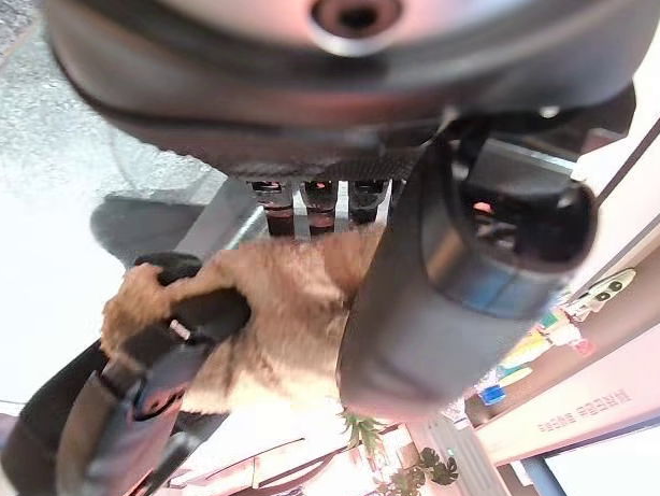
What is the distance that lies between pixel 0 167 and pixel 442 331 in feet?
2.648

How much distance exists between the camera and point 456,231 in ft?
0.168

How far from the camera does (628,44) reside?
40 millimetres

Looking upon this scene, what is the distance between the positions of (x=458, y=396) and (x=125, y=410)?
0.169 metres

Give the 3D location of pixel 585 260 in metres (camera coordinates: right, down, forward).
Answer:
(0.040, 0.002, 0.050)

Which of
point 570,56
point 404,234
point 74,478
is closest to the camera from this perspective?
point 570,56

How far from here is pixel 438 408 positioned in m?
0.093

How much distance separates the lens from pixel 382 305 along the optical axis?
76 mm

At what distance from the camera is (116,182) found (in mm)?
651

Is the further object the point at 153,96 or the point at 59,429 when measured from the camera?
the point at 59,429

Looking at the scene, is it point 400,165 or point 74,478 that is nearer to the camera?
point 400,165

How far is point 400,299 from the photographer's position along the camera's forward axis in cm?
6.8

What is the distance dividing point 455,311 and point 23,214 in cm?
82.8

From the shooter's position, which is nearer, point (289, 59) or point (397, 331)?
point (289, 59)

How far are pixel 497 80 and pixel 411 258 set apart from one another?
31mm

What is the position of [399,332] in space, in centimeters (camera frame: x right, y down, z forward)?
(1.6, 2.0, 7.4)

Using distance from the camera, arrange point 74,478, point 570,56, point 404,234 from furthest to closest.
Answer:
point 74,478 > point 404,234 > point 570,56

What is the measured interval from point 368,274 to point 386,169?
0.089ft

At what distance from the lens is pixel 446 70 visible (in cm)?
4.2

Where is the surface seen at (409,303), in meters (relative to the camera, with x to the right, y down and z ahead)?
(0.016, 0.012, 0.066)

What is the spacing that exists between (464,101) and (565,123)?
0.055ft

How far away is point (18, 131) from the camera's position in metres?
0.575

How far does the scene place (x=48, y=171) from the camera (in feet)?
2.003
